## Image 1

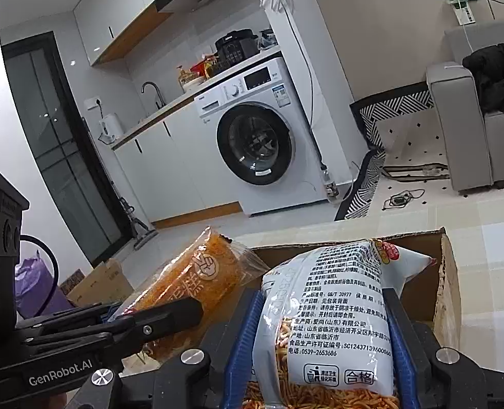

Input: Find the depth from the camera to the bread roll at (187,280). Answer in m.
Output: About 0.2 m
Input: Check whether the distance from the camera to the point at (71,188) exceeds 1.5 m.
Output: Yes
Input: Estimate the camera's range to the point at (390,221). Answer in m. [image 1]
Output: About 0.5 m
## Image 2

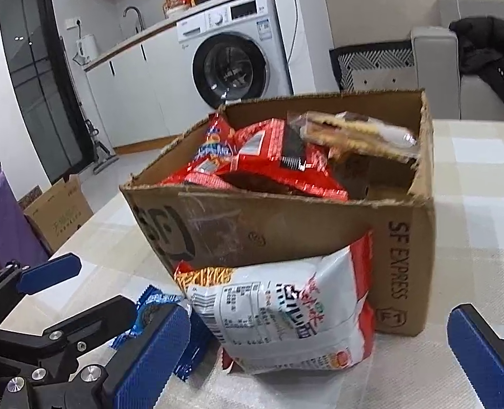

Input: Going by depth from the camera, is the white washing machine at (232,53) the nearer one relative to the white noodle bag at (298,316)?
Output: No
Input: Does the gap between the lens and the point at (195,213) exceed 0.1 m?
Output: Yes
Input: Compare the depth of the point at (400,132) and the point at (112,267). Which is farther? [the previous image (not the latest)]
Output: The point at (400,132)
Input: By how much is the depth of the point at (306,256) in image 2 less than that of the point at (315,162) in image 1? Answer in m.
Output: 1.7 m
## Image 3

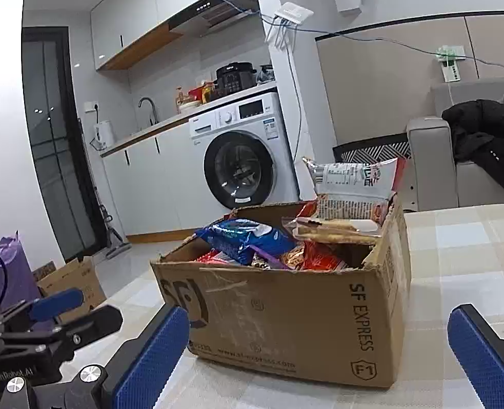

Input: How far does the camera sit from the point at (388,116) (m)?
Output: About 2.4 m
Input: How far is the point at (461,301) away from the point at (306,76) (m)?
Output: About 2.0 m
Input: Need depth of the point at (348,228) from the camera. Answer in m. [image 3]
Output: About 0.2 m
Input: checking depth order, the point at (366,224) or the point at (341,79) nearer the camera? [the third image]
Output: The point at (366,224)
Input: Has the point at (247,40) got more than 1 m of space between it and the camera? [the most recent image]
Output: Yes
